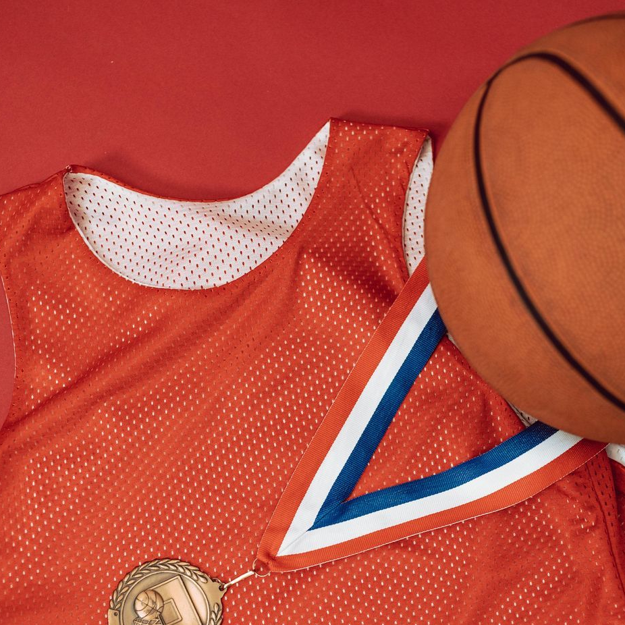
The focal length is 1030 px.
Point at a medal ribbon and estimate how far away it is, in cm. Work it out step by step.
Position in the image: (359, 435)
Edges: (235, 580), (538, 422)
Span in pixels = √((538 - 235)² + (580 - 422)²) = 342 px
True span ≈ 22.1 cm
Distance = focal length · true span / span in pixels = 1030 · 22.1 / 342 = 66.6 cm
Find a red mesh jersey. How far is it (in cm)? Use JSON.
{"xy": [215, 451], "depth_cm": 67.5}
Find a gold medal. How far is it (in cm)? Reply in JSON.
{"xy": [166, 614], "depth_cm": 65.8}
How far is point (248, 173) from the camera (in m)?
0.749
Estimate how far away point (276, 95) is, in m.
0.755
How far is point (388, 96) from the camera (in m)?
0.754
